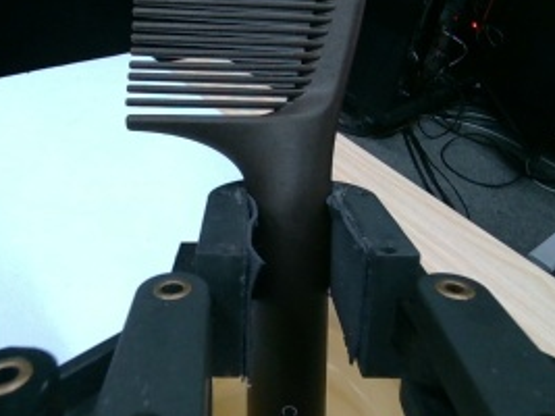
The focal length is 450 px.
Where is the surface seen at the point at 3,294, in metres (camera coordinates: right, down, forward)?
(-0.145, 0.046, 0.231)

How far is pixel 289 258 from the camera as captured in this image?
0.288 feet

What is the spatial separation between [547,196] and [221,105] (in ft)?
5.359

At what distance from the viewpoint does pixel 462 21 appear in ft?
5.338

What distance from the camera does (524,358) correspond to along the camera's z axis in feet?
0.188

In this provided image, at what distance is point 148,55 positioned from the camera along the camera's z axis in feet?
0.260

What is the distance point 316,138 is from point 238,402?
0.515ft

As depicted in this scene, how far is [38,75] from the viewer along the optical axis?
1.326 feet

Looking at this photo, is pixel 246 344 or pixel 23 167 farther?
pixel 23 167

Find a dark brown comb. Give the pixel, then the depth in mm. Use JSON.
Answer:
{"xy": [269, 78], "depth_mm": 81}

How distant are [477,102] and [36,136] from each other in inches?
71.10

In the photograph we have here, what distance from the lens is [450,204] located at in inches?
54.40

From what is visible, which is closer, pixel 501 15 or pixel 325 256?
pixel 325 256

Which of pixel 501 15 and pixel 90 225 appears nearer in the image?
pixel 90 225

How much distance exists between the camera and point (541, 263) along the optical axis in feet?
3.948

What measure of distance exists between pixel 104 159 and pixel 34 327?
144mm

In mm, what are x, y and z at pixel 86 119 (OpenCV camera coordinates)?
(-158, -73, 361)

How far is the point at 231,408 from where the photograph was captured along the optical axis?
7.87 inches
